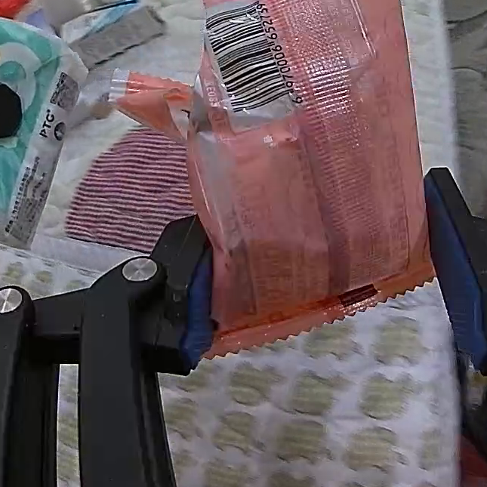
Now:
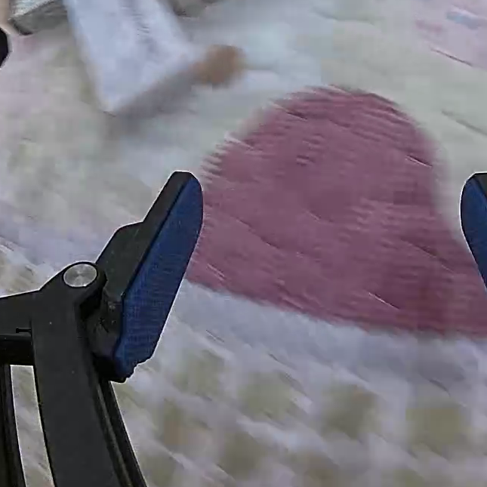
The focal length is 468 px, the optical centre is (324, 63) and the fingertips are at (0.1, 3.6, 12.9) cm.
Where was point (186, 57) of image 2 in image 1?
[79, 104]
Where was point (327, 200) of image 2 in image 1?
[152, 212]
